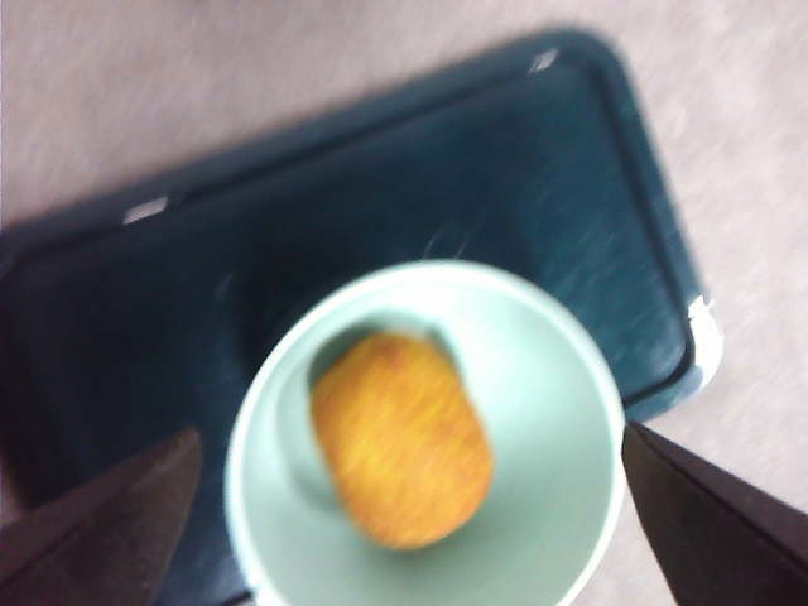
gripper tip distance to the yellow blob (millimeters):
61
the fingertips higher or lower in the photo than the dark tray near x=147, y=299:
lower
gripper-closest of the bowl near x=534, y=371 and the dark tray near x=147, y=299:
bowl
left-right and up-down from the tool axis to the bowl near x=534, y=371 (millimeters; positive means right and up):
[41, -21]
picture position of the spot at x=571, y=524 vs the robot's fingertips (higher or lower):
lower
